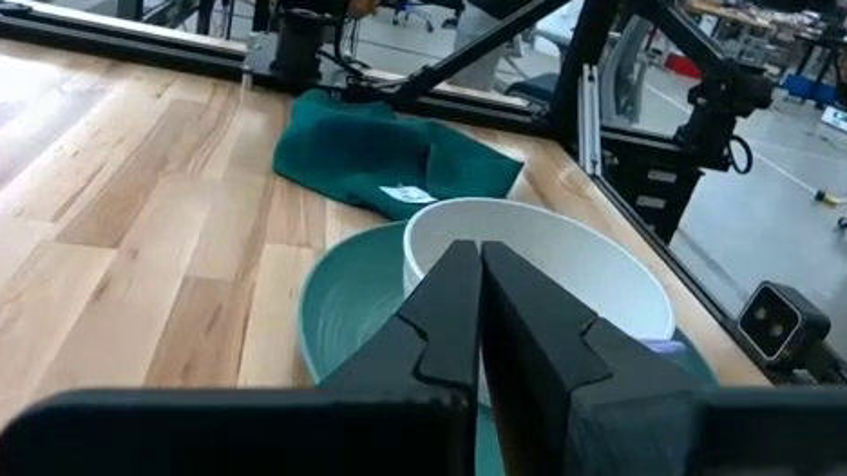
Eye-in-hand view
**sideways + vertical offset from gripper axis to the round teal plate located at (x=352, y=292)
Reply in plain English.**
Shift 6.3 centimetres left and 14.4 centimetres down.

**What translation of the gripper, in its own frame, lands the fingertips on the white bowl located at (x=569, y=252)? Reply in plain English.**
Move 7.8 centimetres right, 12.8 centimetres down and 25.0 centimetres forward.

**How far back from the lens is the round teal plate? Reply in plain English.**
The depth is 37.0 centimetres.

